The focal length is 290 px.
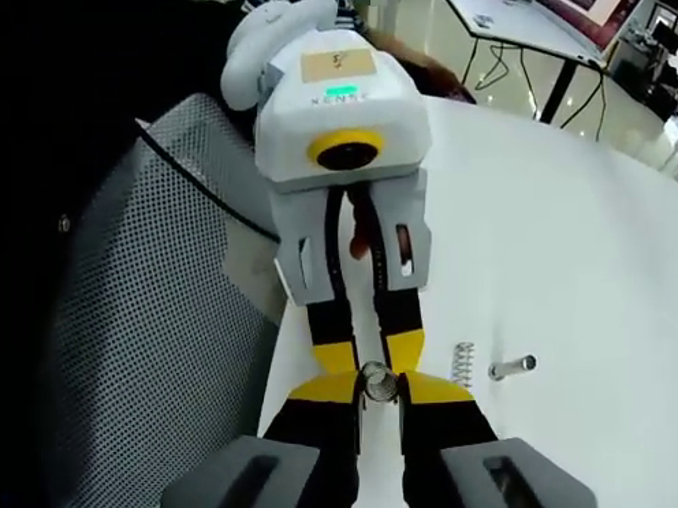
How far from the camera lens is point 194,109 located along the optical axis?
0.569 ft

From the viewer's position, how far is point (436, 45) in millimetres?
1849

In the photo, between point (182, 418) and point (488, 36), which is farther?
point (488, 36)

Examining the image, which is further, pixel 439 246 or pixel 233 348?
pixel 439 246

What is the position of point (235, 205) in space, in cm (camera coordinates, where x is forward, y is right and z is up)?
(23.3, -8.8, 4.1)

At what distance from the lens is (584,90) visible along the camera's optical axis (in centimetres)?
184.1

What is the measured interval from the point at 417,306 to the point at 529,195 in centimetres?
27.3

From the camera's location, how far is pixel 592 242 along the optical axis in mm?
264

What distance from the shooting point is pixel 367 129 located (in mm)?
85

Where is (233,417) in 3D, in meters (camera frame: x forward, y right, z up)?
(0.224, -0.101, -0.149)

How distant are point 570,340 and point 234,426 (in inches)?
13.35

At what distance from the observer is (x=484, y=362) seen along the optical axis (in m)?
0.218

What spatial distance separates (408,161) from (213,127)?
0.520 feet

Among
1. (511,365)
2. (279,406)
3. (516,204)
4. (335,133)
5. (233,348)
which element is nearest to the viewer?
(335,133)

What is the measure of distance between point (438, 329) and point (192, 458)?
0.247 metres

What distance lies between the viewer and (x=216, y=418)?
0.209 meters

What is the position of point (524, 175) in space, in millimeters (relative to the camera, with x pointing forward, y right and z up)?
(322, 247, 107)

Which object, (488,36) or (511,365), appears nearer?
(511,365)

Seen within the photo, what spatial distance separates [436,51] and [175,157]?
8.052ft

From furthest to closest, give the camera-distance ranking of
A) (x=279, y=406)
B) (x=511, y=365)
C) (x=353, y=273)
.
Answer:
(x=353, y=273), (x=279, y=406), (x=511, y=365)

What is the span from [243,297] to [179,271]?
0.071m

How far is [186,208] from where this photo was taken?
7.67 inches

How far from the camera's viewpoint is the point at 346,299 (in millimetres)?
153
